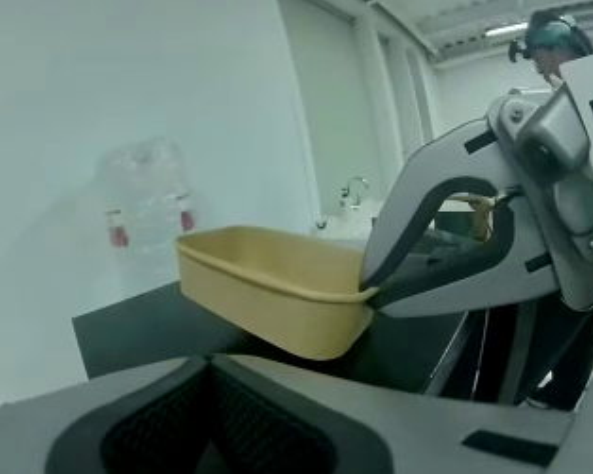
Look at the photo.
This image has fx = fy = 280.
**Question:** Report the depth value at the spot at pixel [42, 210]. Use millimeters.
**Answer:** 552

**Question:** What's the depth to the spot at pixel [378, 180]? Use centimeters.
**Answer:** 259.4

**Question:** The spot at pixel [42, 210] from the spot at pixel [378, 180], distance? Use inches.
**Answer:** 98.9

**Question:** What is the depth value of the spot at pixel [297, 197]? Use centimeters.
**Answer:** 143.1

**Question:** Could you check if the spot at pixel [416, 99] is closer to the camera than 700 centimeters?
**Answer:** Yes.

